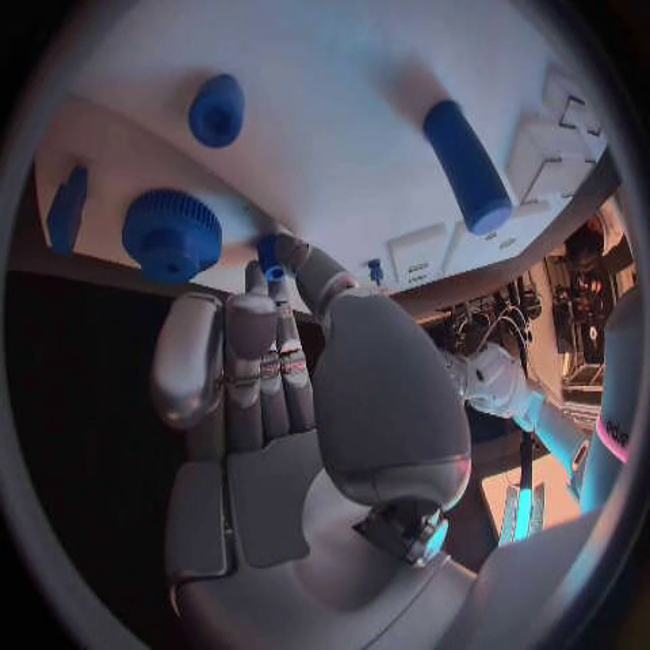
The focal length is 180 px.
**Question:** Could you estimate how far the surface at [267, 245] is from the camera? Roughly is fine.
**Answer:** It's 12 centimetres away.

**Question:** Where in the image do you see the toothed blue gear, and how far from the camera (in centimetres)?
**Answer:** [172, 234], 7 centimetres

**Question:** Camera distance of the surface at [179, 264]? Roughly is fine.
**Answer:** About 8 centimetres from the camera.

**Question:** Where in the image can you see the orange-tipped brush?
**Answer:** This photo doesn't show any orange-tipped brush.

